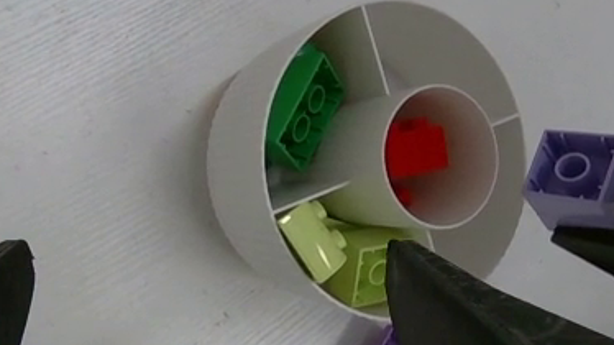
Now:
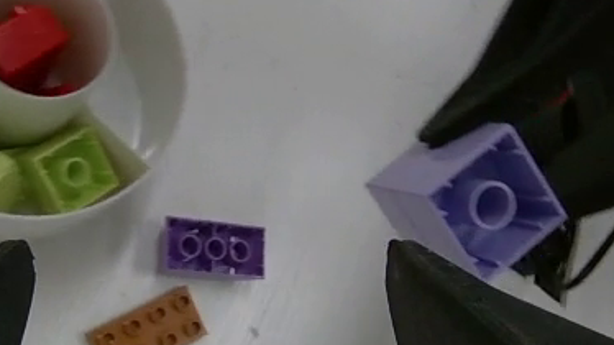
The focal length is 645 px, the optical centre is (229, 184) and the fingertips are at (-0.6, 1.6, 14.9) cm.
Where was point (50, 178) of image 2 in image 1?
[360, 270]
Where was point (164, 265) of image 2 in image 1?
out of view
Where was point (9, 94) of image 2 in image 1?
[383, 189]
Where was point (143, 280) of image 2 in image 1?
out of view
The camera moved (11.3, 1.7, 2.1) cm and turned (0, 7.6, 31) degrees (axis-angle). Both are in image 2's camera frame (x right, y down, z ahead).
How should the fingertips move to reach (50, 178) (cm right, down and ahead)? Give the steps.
Match in image 1: (360, 270)
Lens distortion: small
Without the rotation = (360, 270) rotated by (0, -7.6, -31) degrees = (302, 212)
Parallax in x = 302 - 50 = 252 px
Pixels from centre = 302 - 229 = 73 px
Depth = (focal length * move right - pixels from centre * move ahead) / parallax = (645 * 11.3 - 73 * 2.1) / 252 = (7288.5 - 153.3) / 252 = 7135.2 / 252 = 28.3 cm
Right of the camera = (x - centre x) * depth / focal length = (50 - 229) * 28.3 / 645 = -7.9 cm
Down from the camera = (y - centre y) * depth / focal length = (178 - 184) * 28.3 / 645 = -0.3 cm
From the fingertips = (right, down, depth) - fingertips = (-7.9, -0.3, 28.3) - (-0.6, 1.6, 14.9) = (-7.3, -1.9, 13.4) cm
Between the fingers? no
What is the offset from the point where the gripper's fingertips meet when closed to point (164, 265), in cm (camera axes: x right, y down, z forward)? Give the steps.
Match in image 1: out of view, so can't triangulate
Depth by eye ≈ 36.4 cm
Right of the camera = (x - centre x) * depth / focal length = (164 - 229) * 36.4 / 645 = -3.7 cm
Down from the camera = (y - centre y) * depth / focal length = (265 - 184) * 36.4 / 645 = 4.6 cm
From the fingertips = (right, down, depth) - fingertips = (-3.7, 4.6, 36.4) - (-0.6, 1.6, 14.9) = (-3.1, 3.0, 21.5) cm
Between the fingers? no
